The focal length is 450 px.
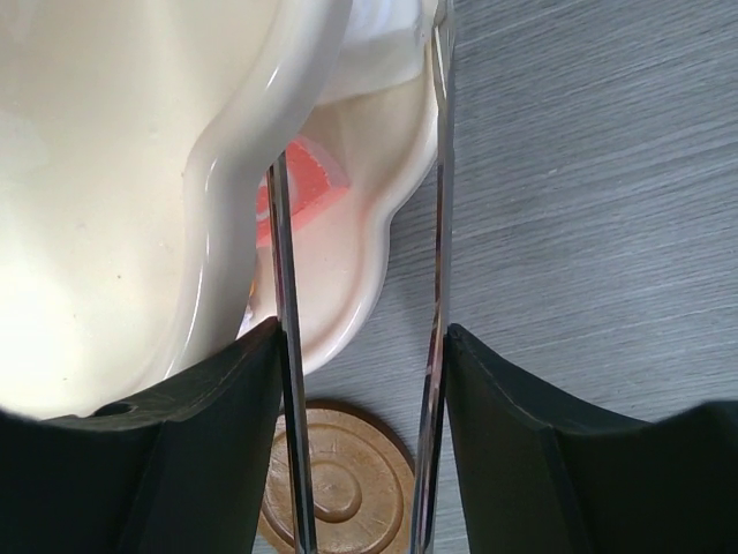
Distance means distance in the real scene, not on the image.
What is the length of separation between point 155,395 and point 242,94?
6.5cm

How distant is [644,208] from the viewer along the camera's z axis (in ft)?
0.692

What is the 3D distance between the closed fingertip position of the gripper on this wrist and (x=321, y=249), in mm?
100

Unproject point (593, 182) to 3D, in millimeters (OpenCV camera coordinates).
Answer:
(106, -45, 214)

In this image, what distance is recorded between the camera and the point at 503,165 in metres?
0.221

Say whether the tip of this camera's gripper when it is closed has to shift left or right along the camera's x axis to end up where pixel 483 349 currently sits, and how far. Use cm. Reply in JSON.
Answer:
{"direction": "right", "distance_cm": 3.2}

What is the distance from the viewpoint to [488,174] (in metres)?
0.223

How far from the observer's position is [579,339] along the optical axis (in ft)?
0.747

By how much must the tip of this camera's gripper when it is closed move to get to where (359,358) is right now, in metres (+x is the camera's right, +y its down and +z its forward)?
(-0.004, 0.028, 0.105)

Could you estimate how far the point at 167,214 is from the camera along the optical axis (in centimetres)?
11.2

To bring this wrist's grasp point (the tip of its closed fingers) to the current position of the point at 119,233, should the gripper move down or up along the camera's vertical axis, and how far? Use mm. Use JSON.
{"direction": "up", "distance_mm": 29}

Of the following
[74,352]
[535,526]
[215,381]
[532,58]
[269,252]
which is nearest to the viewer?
[535,526]

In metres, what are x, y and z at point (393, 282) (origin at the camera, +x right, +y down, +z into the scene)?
(0.012, 0.003, 0.243)

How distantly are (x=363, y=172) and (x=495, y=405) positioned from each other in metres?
0.165

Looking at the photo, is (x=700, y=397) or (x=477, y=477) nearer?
(x=477, y=477)

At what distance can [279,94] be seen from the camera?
9.7cm

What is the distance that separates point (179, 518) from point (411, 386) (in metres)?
0.189

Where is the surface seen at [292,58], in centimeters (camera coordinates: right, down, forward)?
(-1.7, -4.6, 9.6)

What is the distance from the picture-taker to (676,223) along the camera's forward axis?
20.9 cm

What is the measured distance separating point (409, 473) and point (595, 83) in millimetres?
218

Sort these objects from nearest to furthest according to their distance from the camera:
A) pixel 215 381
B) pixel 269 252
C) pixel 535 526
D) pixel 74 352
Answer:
pixel 535 526 < pixel 215 381 < pixel 74 352 < pixel 269 252

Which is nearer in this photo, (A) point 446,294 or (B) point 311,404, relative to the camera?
(A) point 446,294

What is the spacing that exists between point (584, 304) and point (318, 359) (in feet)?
0.458

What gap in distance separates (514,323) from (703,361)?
0.090m

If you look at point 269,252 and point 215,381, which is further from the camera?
point 269,252

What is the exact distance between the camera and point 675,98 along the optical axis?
20.1 cm

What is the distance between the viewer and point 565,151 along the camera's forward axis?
0.703 feet
